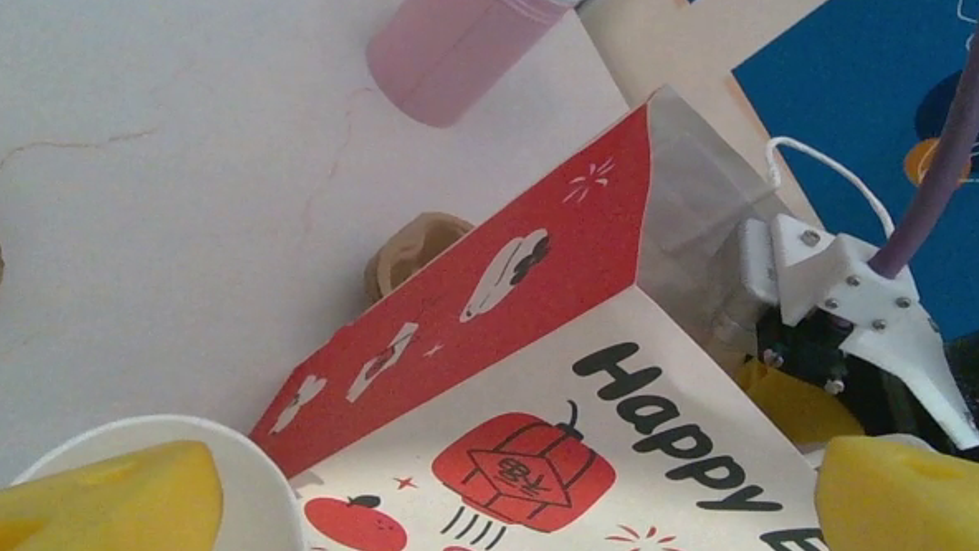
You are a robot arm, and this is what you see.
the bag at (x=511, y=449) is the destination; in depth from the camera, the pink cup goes closer
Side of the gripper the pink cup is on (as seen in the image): left
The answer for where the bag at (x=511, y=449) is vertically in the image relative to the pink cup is down.
